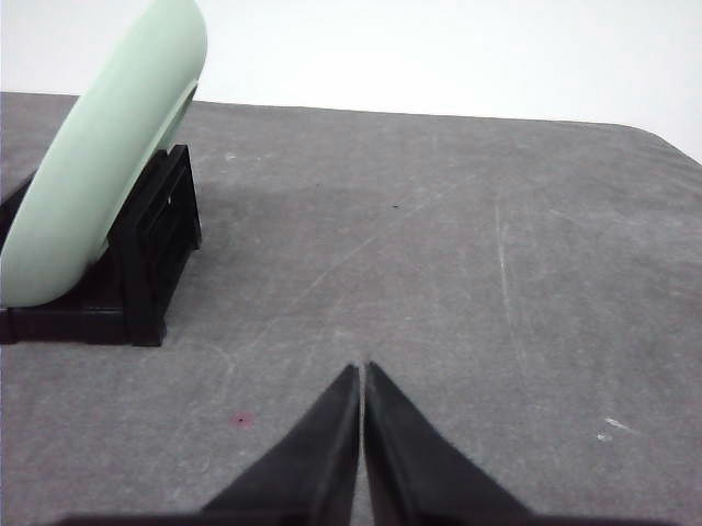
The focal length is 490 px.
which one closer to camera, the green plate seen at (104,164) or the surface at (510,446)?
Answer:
the green plate seen at (104,164)
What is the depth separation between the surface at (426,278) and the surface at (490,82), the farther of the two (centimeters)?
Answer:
30.9 cm
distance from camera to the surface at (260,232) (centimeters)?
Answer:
40.1 cm
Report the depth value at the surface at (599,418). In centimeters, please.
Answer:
26.4 cm
